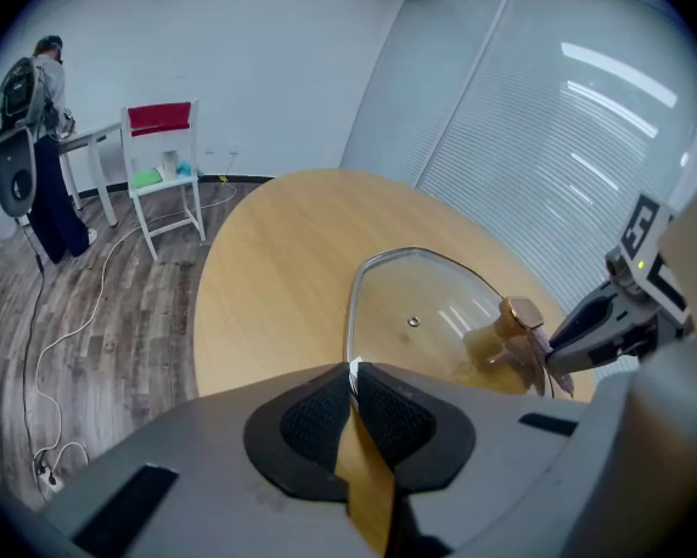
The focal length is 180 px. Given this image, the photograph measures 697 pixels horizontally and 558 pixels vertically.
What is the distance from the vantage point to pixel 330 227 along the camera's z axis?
0.767 ft

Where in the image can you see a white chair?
[164,163]

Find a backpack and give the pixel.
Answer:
[29, 114]

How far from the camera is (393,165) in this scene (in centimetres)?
117.0

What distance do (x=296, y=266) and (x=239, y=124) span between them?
2.076 meters

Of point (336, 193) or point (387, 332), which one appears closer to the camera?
point (387, 332)

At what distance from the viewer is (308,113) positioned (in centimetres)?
138.7

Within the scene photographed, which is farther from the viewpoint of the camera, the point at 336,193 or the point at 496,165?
the point at 496,165

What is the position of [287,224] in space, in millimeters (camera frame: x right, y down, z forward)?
(-73, -65, 209)

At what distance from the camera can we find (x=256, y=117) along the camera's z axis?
1.279 meters

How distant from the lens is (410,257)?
24.1 centimetres

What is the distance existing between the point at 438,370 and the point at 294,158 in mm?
2154

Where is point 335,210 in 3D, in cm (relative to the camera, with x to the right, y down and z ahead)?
(-2.1, -10.5, 27.3)

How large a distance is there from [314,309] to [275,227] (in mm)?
114

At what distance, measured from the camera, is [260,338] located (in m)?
0.112

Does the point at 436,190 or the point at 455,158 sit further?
the point at 436,190

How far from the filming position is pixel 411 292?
0.189 m

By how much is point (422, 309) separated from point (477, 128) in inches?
42.69

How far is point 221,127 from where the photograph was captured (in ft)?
4.034
